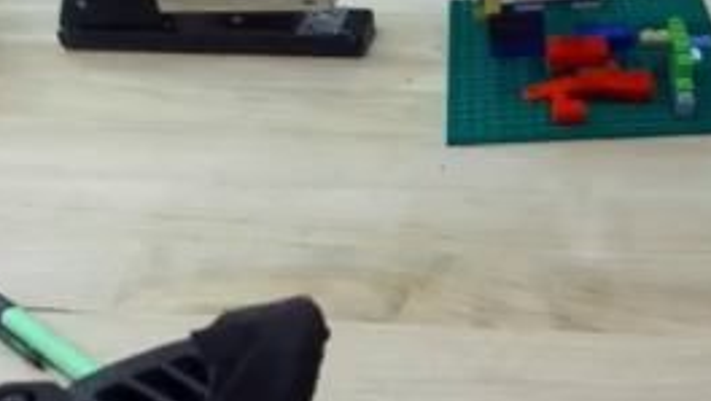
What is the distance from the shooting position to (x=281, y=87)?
0.570m

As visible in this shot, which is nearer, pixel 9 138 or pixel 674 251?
pixel 674 251

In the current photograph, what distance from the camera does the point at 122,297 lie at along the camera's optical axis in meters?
0.442

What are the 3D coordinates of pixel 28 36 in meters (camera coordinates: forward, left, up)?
(0.651, 0.194, 0.099)

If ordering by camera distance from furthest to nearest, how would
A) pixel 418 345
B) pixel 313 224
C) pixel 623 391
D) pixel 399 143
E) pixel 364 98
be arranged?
pixel 364 98, pixel 399 143, pixel 313 224, pixel 418 345, pixel 623 391

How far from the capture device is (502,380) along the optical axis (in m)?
0.372

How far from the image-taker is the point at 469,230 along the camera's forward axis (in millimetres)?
448

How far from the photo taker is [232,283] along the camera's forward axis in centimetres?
44.0

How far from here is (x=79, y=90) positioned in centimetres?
59.1

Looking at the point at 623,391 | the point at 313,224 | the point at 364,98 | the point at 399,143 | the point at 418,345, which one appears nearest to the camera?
the point at 623,391

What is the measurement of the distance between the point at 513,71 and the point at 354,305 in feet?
0.644

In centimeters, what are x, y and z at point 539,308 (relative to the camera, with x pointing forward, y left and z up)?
(40.1, -7.6, -4.5)

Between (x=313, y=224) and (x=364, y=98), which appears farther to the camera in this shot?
(x=364, y=98)

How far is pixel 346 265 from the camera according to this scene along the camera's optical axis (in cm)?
44.0

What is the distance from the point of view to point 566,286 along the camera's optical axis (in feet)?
1.343

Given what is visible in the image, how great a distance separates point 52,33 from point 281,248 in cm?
27.5

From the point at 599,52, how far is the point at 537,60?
0.145 ft

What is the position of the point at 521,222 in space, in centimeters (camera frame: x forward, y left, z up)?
(44.7, -7.6, -1.0)

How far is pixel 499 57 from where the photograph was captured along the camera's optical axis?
0.561 metres

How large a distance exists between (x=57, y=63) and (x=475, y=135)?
260 mm

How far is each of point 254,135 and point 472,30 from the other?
15.2cm

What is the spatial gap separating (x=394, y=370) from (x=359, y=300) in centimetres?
4.4

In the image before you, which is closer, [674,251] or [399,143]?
[674,251]
